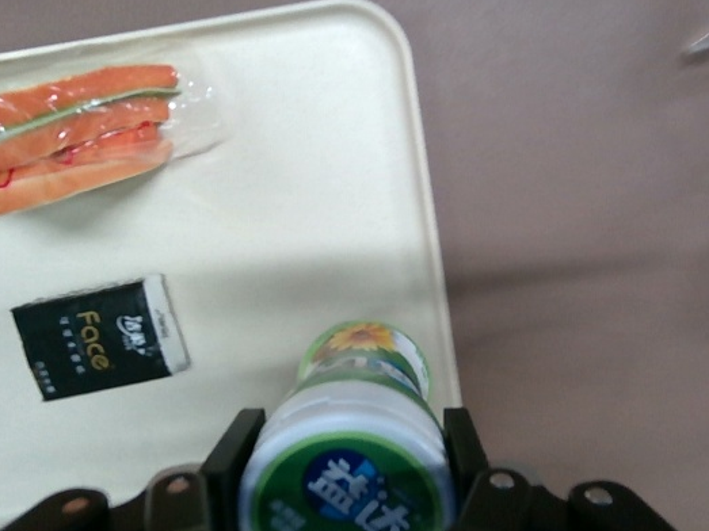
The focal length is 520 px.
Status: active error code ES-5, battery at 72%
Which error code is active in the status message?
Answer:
ES-5
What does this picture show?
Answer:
A gripper's dark jaws are around a white and green container above a pale tray that holds a wrapped sandwich-like item and a small black packet, all on a brownish surface.
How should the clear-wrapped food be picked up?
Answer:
Grip it gently from the sides so it doesn't get squashed.
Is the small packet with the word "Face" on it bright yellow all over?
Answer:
No, it's mostly black.
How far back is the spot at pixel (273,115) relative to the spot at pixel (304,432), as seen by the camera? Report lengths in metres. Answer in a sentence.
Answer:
Subtracting the depth of the spot at pixel (304,432) from that of the spot at pixel (273,115) gives 0.157 metres.
